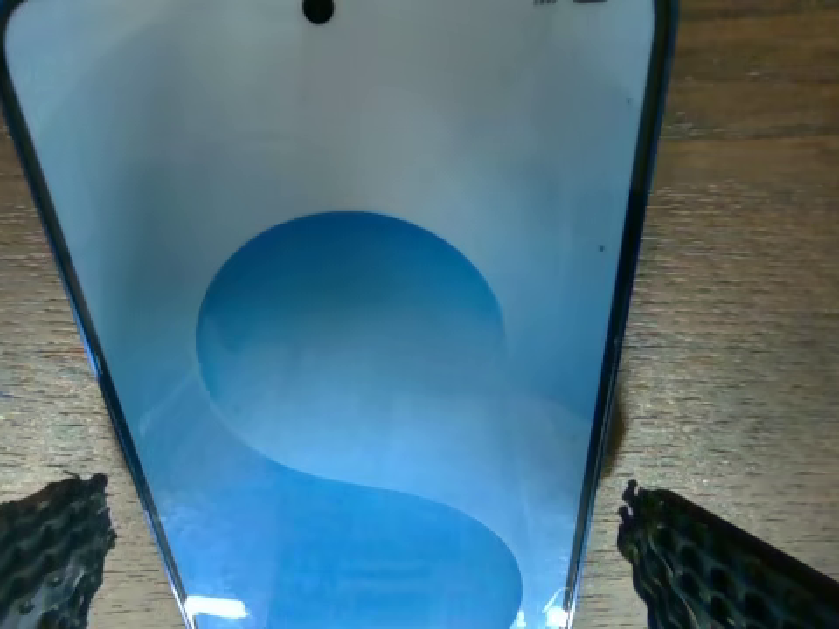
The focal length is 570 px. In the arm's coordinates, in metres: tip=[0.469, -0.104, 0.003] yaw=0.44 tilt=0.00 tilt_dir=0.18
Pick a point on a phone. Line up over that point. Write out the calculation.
Phone: pixel (336, 173)
Where the gripper would land: (373, 497)
Offset right in the image ≈ -0.006 m
Offset up in the image ≈ 0.056 m
Image right, in the arm's axes = (cos(yaw), sin(yaw)) = (cos(0.44), sin(0.44)) = (0.905, 0.426)
Image up, in the arm's axes = (-sin(yaw), cos(yaw)) = (-0.426, 0.905)
Move = offset right · image right + offset up · image up = -0.006 · (0.905, 0.426) + 0.056 · (-0.426, 0.905) = (-0.029, 0.048) m
New position = tip + move = (0.469, -0.104) + (-0.029, 0.048) = (0.440, -0.056) m
Distance to move = √((-0.029)² + 0.048²) = 0.056 m
Lined up before the move (within 0.02 m)? 0.056 ≥ 0.02, so no
